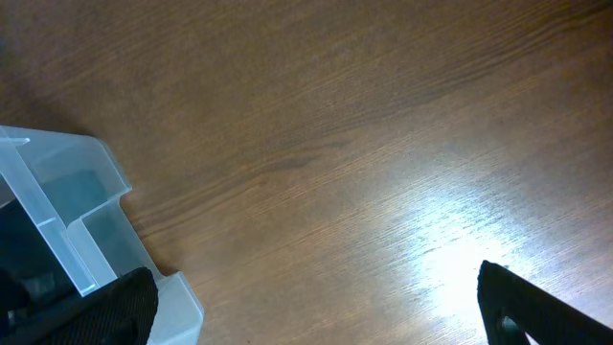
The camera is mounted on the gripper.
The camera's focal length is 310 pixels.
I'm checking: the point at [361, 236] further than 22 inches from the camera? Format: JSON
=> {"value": false}
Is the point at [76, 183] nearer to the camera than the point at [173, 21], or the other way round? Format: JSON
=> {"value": "point at [76, 183]"}
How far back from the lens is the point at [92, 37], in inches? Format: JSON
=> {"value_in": 12.1}
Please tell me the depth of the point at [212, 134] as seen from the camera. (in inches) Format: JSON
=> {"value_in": 12.7}
